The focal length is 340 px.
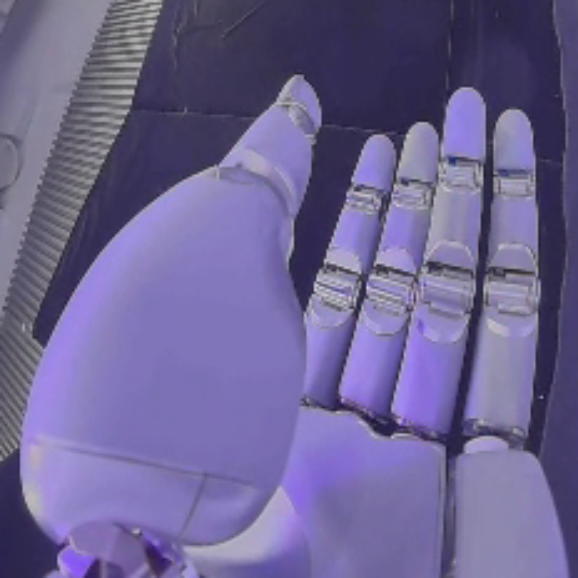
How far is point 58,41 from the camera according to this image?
1.294m

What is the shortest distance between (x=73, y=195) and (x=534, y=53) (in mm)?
1459

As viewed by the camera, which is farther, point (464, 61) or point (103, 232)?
point (103, 232)

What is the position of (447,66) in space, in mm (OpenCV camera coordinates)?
(365, -385, 645)

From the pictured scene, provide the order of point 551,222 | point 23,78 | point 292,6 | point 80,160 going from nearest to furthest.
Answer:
point 551,222
point 292,6
point 80,160
point 23,78

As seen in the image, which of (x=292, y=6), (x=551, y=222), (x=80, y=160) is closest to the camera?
(x=551, y=222)

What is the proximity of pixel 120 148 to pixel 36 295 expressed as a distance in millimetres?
576

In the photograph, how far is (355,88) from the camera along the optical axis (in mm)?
727

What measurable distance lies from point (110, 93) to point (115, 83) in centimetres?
3.7

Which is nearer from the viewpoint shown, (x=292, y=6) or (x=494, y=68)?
(x=494, y=68)

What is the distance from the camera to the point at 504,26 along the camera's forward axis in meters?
0.598

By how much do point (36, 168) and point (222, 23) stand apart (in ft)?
3.309

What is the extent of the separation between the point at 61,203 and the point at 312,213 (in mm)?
997

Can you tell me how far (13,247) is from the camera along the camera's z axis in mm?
1180

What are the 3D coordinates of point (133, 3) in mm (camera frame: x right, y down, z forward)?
(-658, -943, 1110)

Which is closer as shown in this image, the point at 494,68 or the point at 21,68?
the point at 494,68

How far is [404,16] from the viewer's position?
0.689 metres

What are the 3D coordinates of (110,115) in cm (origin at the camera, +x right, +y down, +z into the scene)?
(-65.5, -49.1, 106.0)

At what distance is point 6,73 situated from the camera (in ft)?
4.565

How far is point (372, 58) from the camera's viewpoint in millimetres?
713

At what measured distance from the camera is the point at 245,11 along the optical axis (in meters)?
0.864

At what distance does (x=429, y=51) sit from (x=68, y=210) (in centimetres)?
123.6

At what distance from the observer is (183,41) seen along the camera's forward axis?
94.5 centimetres
